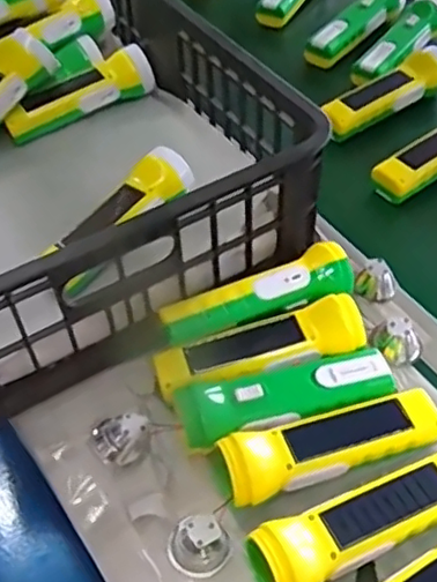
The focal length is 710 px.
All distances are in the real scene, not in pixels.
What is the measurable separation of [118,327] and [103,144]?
28.7 cm

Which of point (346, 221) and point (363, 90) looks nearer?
point (346, 221)

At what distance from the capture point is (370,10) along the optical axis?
0.95 meters

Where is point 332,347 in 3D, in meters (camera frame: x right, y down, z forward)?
(0.089, 0.044, 0.545)

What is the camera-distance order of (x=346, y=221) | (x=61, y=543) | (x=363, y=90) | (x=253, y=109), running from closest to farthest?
(x=253, y=109)
(x=346, y=221)
(x=363, y=90)
(x=61, y=543)

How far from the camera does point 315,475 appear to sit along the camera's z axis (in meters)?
0.48

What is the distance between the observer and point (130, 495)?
0.50 m

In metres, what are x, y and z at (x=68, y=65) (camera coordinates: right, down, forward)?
(-0.169, -0.255, 0.825)

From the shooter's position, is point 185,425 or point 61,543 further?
point 61,543

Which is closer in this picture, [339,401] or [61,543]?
[339,401]

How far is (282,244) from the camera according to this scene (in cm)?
61.5

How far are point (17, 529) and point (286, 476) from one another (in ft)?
3.26

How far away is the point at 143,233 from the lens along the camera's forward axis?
50.8 centimetres

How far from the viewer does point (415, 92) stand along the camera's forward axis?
2.688 ft

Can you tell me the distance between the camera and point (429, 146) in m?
0.75

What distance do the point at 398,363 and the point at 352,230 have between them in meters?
0.21

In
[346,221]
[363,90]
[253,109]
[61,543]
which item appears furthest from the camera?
[61,543]

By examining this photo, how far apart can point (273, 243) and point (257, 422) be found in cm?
17.6

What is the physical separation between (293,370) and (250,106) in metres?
0.27

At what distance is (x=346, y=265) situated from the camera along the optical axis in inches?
23.41

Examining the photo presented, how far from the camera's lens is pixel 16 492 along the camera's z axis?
1.35m

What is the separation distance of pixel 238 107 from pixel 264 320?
0.23 m

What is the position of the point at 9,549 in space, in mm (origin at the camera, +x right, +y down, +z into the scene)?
(-385, 478, 1295)
